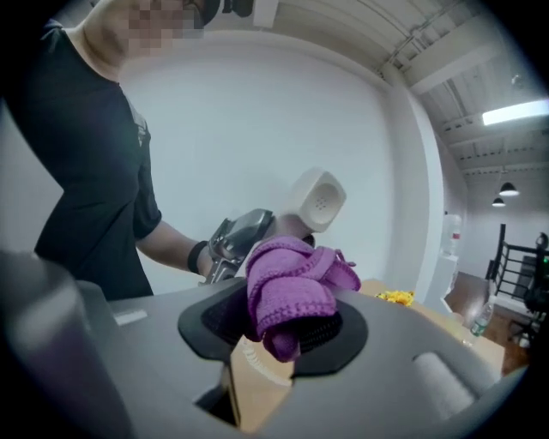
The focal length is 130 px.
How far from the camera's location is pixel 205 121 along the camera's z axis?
0.573 m

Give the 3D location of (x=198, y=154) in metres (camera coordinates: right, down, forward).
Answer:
(-0.400, -0.321, 0.580)

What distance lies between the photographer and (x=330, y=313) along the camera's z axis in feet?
0.181

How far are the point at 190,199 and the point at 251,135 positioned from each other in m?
0.467

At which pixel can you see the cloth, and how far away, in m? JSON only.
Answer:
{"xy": [290, 292], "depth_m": 0.061}

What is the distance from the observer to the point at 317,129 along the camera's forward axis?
26.96 inches

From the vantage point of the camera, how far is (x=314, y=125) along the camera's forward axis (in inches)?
26.76

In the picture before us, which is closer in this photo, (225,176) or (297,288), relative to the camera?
(297,288)

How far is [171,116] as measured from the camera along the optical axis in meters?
0.531

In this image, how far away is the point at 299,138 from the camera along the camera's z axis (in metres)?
0.668

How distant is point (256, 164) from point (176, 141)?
481 mm

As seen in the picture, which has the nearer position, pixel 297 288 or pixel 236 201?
pixel 297 288

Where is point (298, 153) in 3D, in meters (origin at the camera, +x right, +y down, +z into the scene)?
(0.130, -0.352, 0.672)

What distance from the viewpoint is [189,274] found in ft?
1.958

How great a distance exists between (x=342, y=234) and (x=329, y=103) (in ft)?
2.968

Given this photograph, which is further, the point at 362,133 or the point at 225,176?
the point at 362,133

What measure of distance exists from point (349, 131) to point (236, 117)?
73.8 cm

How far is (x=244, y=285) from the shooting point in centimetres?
9.0
